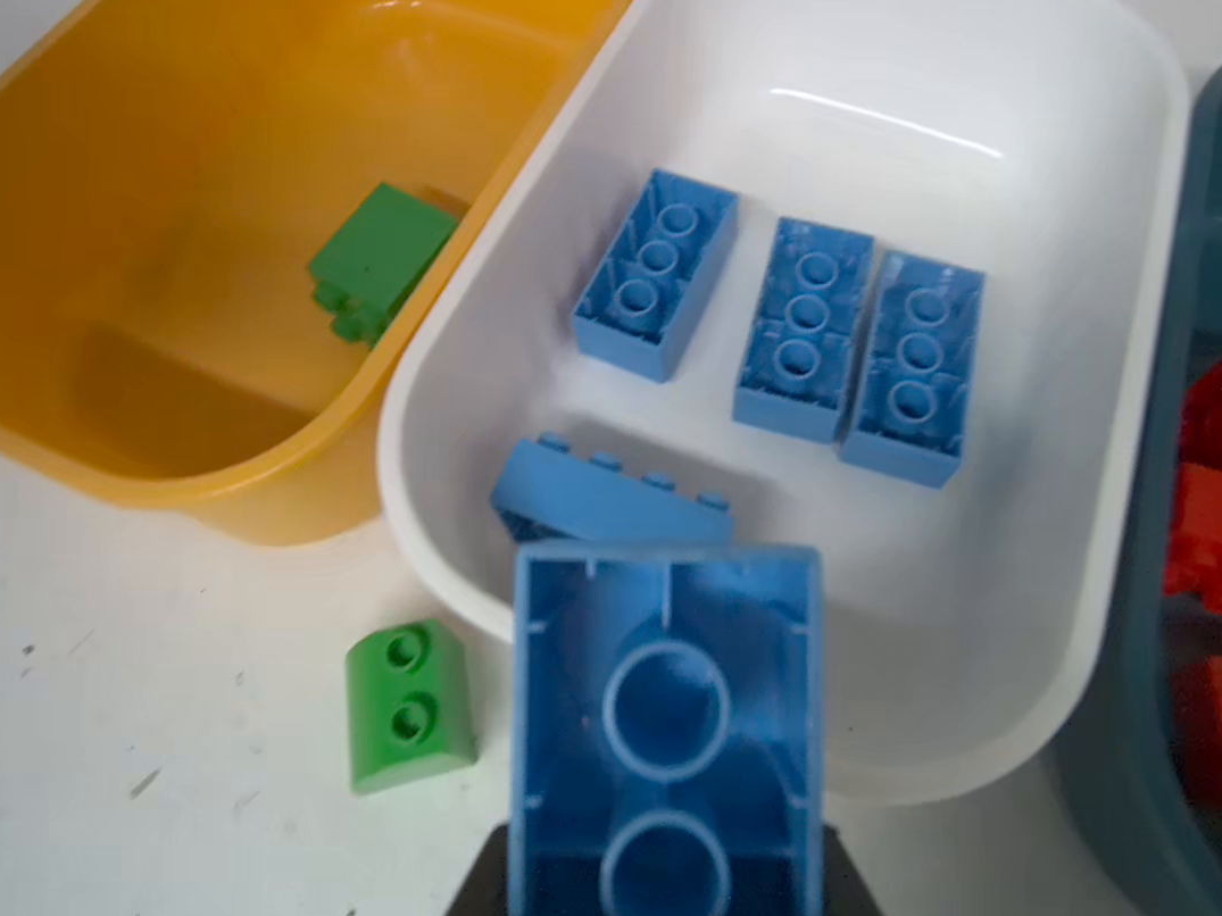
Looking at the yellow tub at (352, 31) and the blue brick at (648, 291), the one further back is the yellow tub.
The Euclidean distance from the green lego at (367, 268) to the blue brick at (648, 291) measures 8.7 centimetres.
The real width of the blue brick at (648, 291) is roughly 3.7 centimetres.
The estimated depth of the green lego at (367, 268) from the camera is 23.6 centimetres.
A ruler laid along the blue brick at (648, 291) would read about 6.7 centimetres.
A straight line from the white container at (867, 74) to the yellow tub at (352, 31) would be 21.7 centimetres long.
